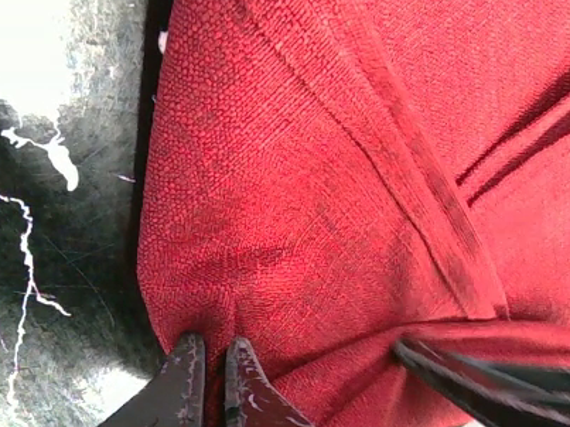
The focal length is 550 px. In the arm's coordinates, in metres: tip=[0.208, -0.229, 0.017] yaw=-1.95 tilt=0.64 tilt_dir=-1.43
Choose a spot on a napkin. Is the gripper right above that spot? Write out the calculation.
Napkin: at (338, 185)
Going straight down, the gripper lands at: (219, 346)
Gap right in the picture ≈ 0.042 m
Gap up in the picture ≈ 0.036 m
Picture right, in the arm's axes = (cos(yaw), sin(yaw)) = (cos(-1.95), sin(-1.95)) = (-0.370, -0.929)
Picture up, in the arm's axes = (-sin(yaw), cos(yaw)) = (0.929, -0.370)
Move = gap right × picture right + gap up × picture up = 0.042 × (-0.370, -0.929) + 0.036 × (0.929, -0.370) = (0.018, -0.052) m
Goal = tip + move = (0.208, -0.229) + (0.018, -0.052) = (0.226, -0.281) m
Length of the move = √(0.018² + (-0.052)²) = 0.055 m
Lined up (within 0.02 m)? 0.055 ≥ 0.02, so no
